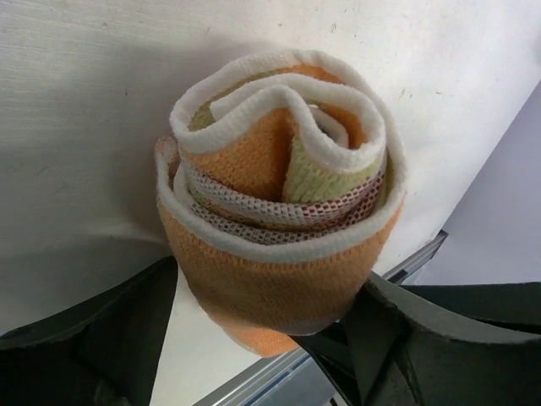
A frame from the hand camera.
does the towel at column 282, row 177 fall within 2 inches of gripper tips no
